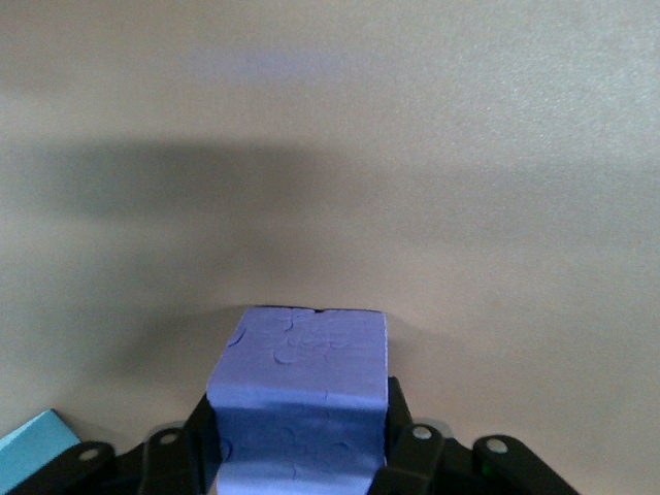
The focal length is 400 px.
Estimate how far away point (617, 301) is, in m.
0.164
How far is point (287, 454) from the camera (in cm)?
12.8
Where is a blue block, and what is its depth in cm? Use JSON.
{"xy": [296, 391], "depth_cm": 12.2}
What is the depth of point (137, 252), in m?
0.182
